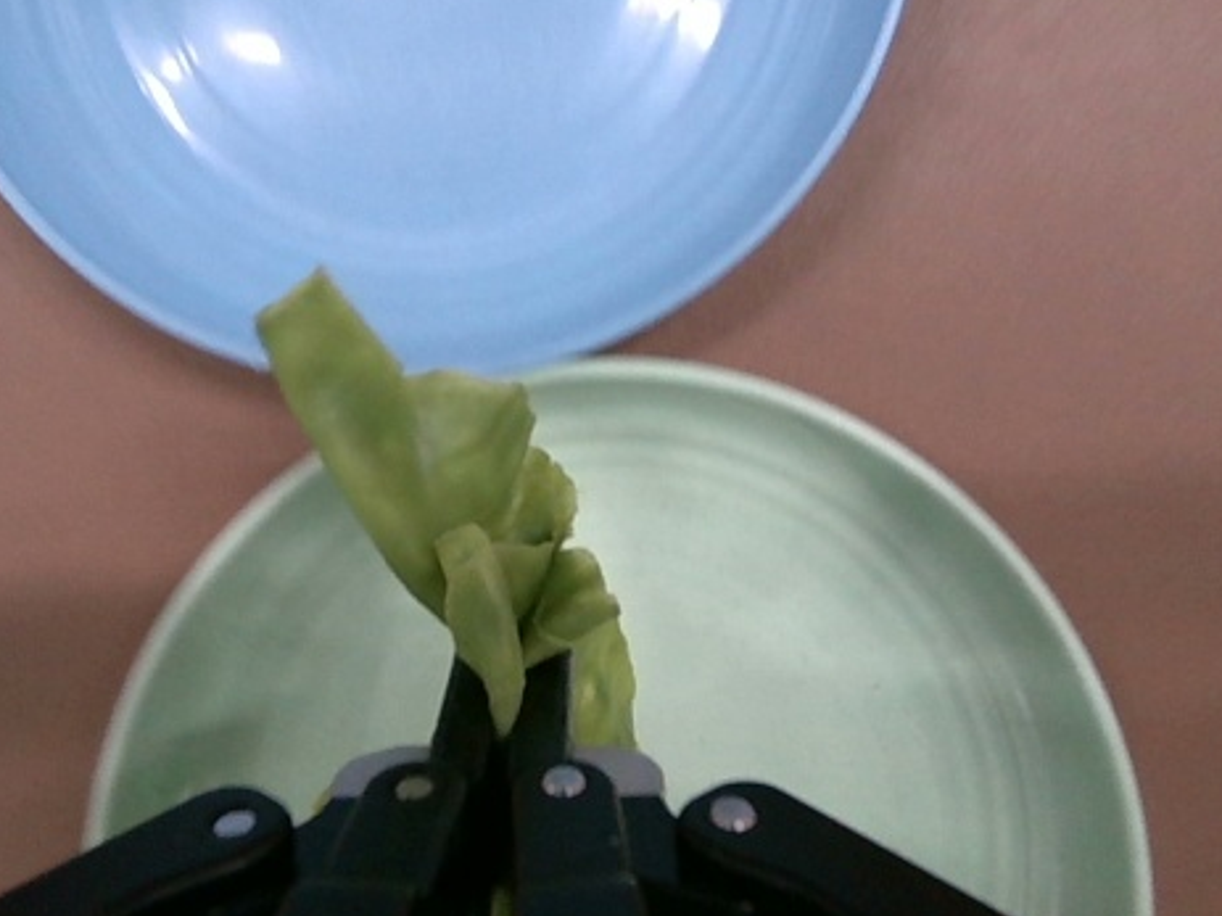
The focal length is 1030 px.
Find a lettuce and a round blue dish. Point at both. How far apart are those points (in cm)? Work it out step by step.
Lettuce: pixel (465, 510), depth ≈ 14.2 cm
Round blue dish: pixel (479, 1), depth ≈ 20.7 cm
Gap in the image plane ≈ 9.1 cm
Depth gap = 20.7 − 14.2 = 6.5 cm
Distance = √(gap in the image plane² + depth gap²) = √(9.1² + 6.5²) = 11.2 cm
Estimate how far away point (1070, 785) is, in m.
0.188
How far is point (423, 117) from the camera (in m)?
0.207
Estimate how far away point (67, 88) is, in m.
0.201
